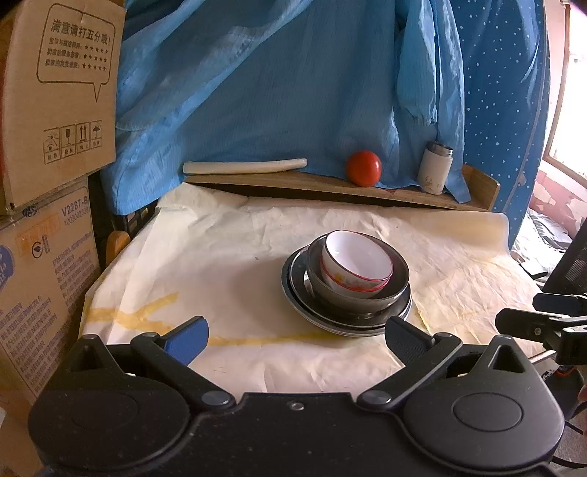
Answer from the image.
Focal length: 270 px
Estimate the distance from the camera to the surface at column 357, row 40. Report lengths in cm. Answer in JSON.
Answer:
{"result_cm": 39.3}
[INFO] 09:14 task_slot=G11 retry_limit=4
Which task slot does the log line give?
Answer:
Task slot G11
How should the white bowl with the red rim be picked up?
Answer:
Grip it gently by the rim and lift it straight up so the things beneath it don't shift.
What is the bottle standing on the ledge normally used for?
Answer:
It is normally used for holding a drink.
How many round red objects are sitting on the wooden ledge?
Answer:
There is one round red object on the ledge.
